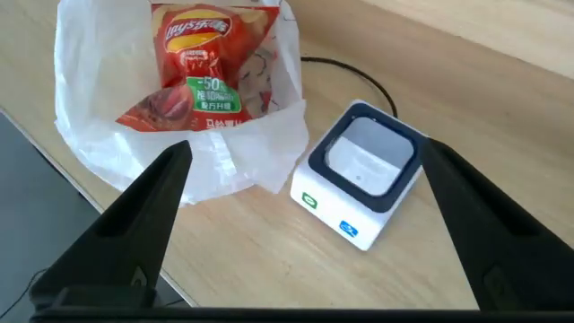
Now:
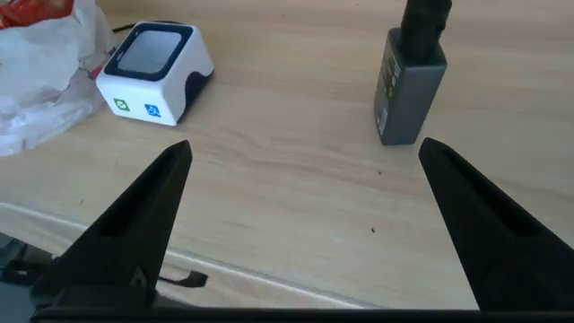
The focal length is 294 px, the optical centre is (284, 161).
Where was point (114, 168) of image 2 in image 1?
[284, 281]
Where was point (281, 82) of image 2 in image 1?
hidden
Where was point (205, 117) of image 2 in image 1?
[397, 249]
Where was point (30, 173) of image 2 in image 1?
[191, 241]
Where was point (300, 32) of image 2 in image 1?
[522, 155]
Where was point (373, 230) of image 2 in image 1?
out of view
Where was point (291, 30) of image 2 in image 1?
[511, 146]
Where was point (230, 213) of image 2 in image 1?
out of view
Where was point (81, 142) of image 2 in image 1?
[248, 219]
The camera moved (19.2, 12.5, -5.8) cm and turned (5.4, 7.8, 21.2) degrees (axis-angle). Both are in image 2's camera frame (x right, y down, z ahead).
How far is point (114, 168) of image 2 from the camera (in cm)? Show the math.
Same point in image 1: (284, 281)
Lens distortion: small
Without the rotation = (284, 281) rotated by (-5.4, -7.8, -21.2) degrees = (295, 313)
Parallax in x = 295 - 114 = 181 px
Pixels from centre = 295 - 284 = 11 px
Depth = (focal length * move right - pixels from centre * move ahead) / parallax = (294 * 19.2 - 11 * (-5.8)) / 181 = (5644.8 - (-63.8)) / 181 = 5708.6 / 181 = 31.5 cm
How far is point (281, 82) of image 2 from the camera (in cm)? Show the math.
Same point in image 1: hidden, so can't triangulate
Estimated depth ≈ 37.3 cm
